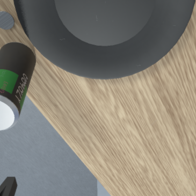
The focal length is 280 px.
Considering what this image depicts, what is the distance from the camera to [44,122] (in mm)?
1729

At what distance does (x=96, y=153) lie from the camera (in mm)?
544

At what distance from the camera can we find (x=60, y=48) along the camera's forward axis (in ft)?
1.303

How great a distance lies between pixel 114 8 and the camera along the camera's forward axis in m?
0.373

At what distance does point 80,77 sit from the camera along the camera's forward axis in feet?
1.443

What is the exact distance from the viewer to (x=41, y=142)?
1827 millimetres

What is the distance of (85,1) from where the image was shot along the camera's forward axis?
0.367m

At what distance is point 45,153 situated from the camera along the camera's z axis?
1.891 meters

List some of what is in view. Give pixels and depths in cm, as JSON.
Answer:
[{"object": "plate", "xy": [104, 21], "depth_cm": 38.3}, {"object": "coin", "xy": [4, 20], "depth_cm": 38.2}, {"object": "can", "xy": [4, 88], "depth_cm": 30.9}]
